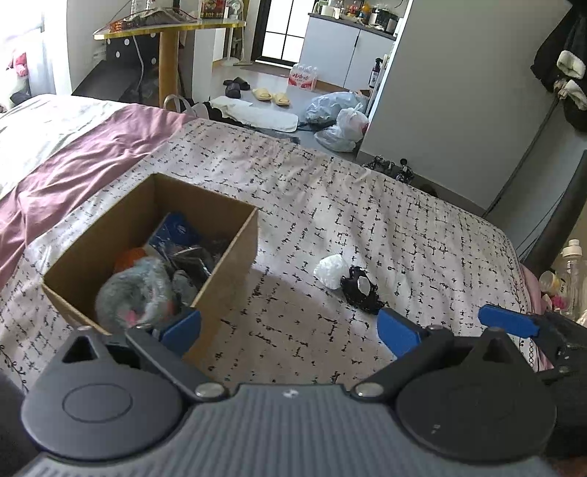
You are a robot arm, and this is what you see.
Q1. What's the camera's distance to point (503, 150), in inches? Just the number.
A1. 44.4

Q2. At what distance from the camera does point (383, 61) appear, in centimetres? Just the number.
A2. 130.7

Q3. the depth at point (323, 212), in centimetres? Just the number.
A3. 47.1

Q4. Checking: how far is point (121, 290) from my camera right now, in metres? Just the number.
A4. 0.223

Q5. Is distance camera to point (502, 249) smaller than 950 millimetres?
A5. yes

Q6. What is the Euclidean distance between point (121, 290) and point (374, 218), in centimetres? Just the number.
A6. 42.1

